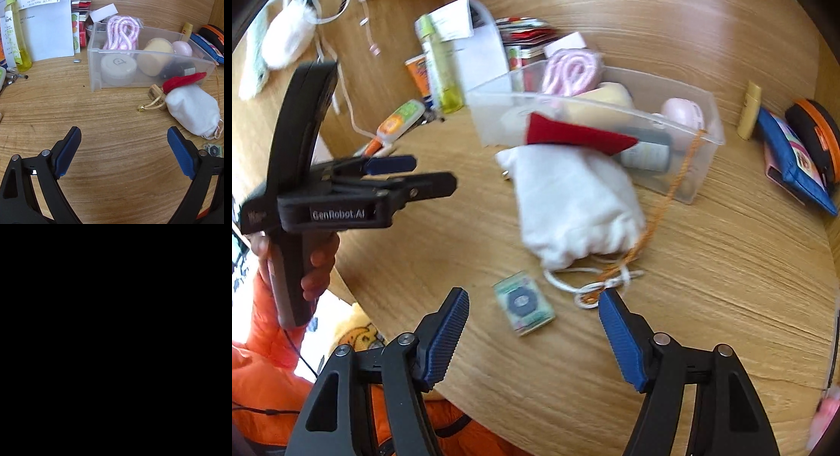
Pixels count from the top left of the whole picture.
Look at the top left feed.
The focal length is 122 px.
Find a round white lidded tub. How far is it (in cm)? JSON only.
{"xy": [119, 66], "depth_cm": 17.2}
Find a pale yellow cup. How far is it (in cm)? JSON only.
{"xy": [155, 56], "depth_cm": 16.8}
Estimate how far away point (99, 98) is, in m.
0.19
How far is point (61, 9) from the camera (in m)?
0.18
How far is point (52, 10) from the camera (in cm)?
17.7
